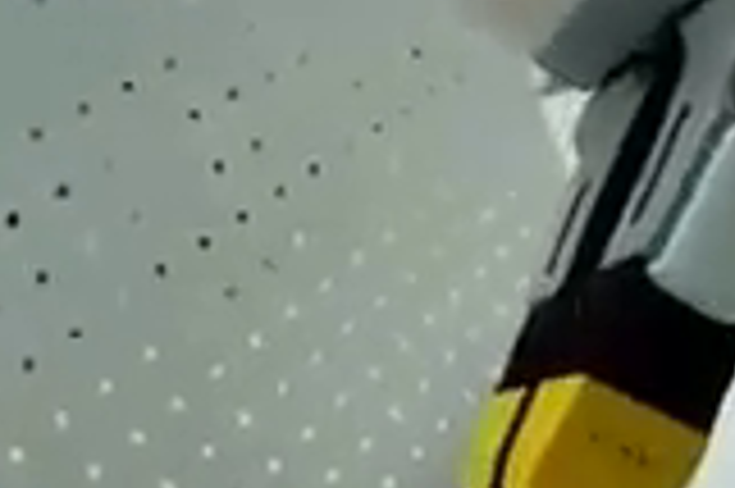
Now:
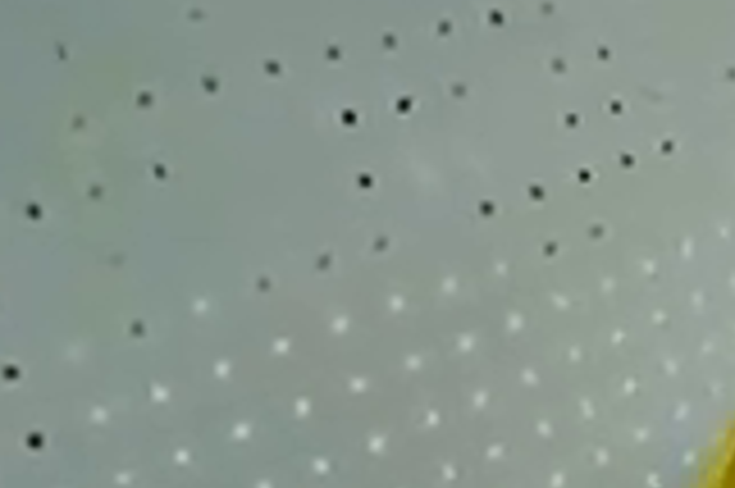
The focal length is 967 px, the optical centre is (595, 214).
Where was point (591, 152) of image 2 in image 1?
[244, 192]
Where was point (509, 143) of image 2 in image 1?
[167, 203]
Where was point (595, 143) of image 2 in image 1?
[246, 183]
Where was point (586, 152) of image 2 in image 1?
[240, 193]
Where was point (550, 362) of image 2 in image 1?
[260, 400]
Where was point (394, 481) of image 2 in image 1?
out of view
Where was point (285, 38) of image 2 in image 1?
out of view
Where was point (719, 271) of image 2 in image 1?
[392, 272]
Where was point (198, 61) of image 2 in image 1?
out of view
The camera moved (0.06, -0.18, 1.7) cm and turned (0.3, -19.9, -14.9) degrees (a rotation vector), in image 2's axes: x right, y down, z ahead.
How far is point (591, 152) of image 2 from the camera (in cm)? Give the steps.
Same point in image 1: (244, 192)
Lens distortion: too large to triangulate
Estimated depth ≈ 43.6 cm
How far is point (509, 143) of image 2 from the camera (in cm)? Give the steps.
Same point in image 1: (167, 203)
Lens distortion: too large to triangulate
Estimated depth ≈ 41.1 cm
